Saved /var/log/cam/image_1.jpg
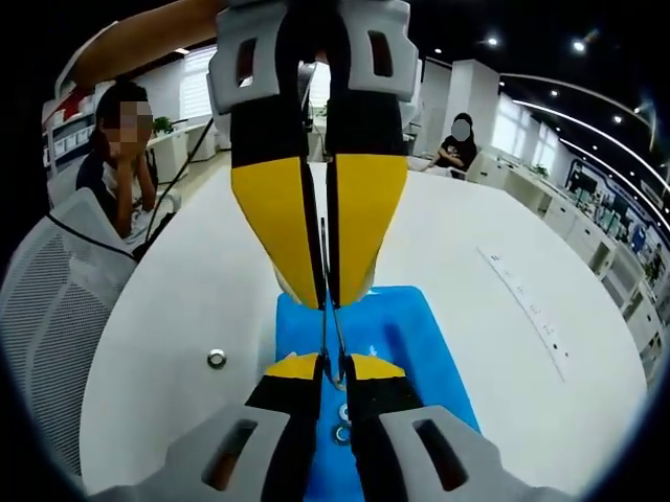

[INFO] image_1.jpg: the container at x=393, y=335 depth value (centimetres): 20.0
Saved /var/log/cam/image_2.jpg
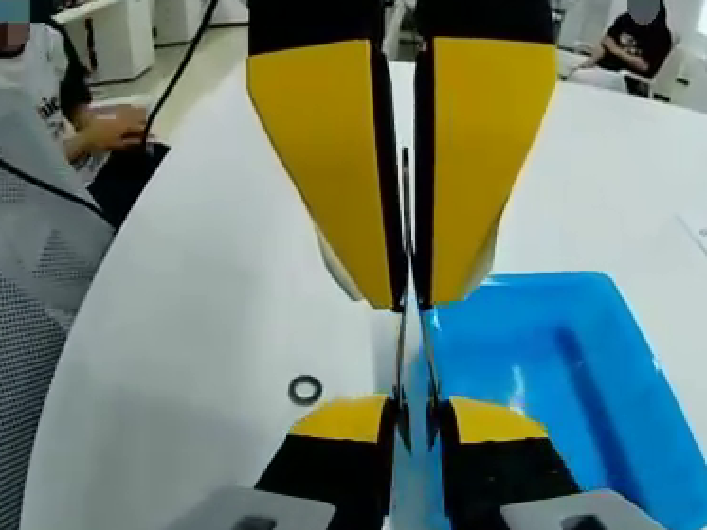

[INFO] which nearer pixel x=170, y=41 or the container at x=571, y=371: container at x=571, y=371
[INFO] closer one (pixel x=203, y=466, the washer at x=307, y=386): pixel x=203, y=466
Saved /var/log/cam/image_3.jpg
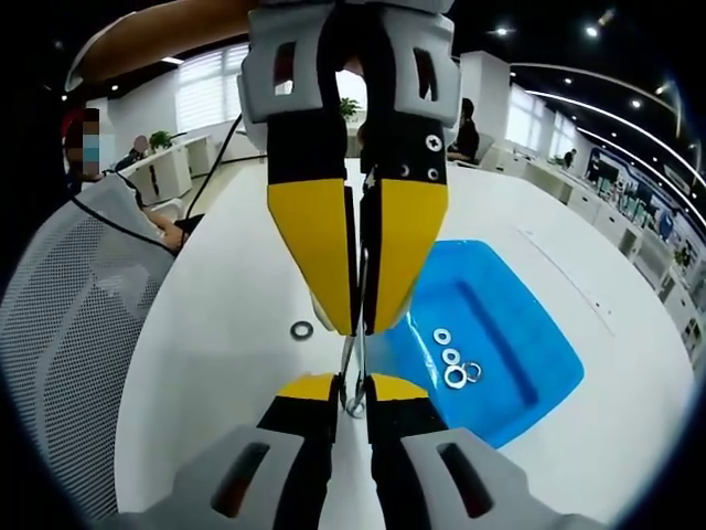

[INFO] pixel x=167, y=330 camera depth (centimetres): 16.4
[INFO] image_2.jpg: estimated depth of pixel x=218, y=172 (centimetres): 37.7
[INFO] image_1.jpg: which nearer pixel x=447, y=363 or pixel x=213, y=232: pixel x=447, y=363
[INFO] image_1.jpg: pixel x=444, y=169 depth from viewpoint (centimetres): 185.0
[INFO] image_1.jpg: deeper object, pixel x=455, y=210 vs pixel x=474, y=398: pixel x=455, y=210
